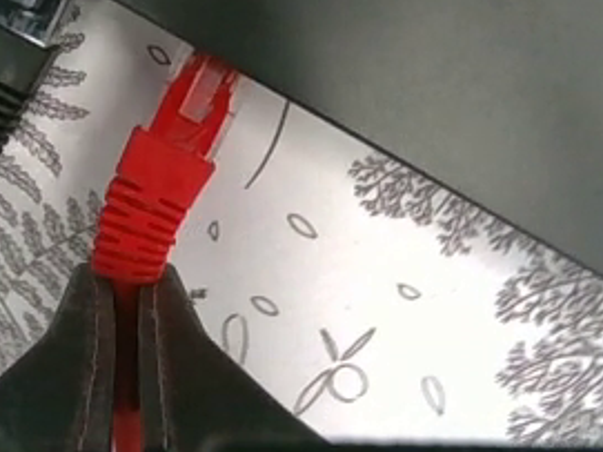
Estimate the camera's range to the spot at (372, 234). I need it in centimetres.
The spot at (372, 234) sits about 15.2 cm away.
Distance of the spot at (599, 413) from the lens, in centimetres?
The camera is 16.3 cm from the spot at (599, 413).
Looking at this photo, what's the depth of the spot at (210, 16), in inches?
About 4.6 in from the camera.
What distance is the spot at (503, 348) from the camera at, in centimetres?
Somewhere near 15.9 cm.
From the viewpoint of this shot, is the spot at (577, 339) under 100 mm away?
No.
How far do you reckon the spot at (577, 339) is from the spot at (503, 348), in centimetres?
Close to 1.2 cm.
